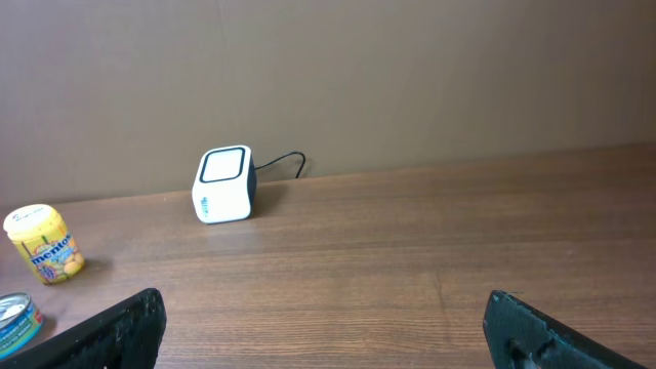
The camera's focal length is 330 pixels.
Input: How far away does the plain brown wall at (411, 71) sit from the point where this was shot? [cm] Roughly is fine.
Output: 56 cm
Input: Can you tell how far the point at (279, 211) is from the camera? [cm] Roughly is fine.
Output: 54 cm
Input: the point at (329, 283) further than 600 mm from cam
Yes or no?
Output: No
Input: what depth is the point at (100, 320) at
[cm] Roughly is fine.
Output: 7 cm
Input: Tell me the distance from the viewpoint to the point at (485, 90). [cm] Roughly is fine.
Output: 56 cm
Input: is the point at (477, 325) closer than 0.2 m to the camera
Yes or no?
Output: No
